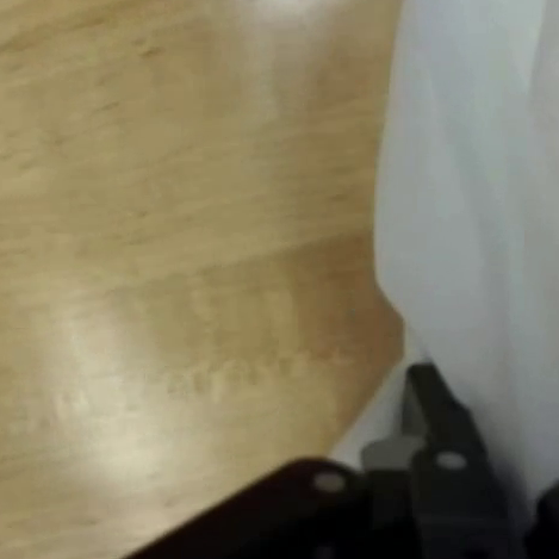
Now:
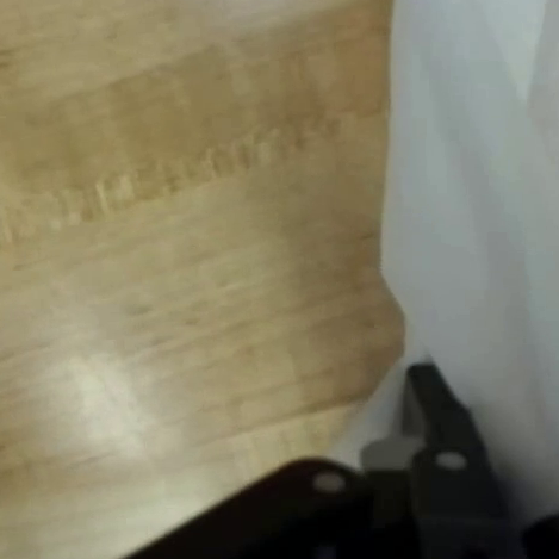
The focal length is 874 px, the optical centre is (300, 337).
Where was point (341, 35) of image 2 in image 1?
[305, 279]
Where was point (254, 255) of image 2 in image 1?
[206, 482]
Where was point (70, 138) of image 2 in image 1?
[39, 349]
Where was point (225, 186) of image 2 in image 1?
[184, 412]
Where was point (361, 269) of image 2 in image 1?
hidden
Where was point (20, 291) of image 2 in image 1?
out of view
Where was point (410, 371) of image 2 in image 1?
on the gripper
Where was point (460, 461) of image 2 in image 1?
on the gripper
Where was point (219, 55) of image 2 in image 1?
[188, 285]
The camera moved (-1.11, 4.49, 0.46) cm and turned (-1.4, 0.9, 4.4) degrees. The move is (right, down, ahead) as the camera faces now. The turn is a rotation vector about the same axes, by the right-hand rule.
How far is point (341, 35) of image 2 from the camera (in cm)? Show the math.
In image 1: (305, 279)
Lens distortion: small
Corrected for the turn = (305, 279) rotated by (1.4, -0.9, -4.4) degrees = (286, 258)
Shift in y = 258 - 35 = 223 px
Pixels from centre = 258 - 337 = -79 px
Depth = (focal length · move down - pixels from centre · move ahead) / shift = (874 · 4.49 - (-79) · 0.46) / 223 = (3924.26 - (-36.34)) / 223 = 3960.6 / 223 = 17.8 cm
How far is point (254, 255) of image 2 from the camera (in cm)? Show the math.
In image 1: (206, 482)
Lens distortion: small
Corrected for the turn = (206, 482) rotated by (1.4, -0.9, -4.4) degrees = (203, 468)
Shift in y = 468 - 255 = 213 px
Pixels from centre = 468 - 337 = 131 px
Depth = (focal length · move down - pixels from centre · move ahead) / shift = (874 · 4.49 - 131 · 0.46) / 213 = (3924.26 - 60.26) / 213 = 3864 / 213 = 18.1 cm
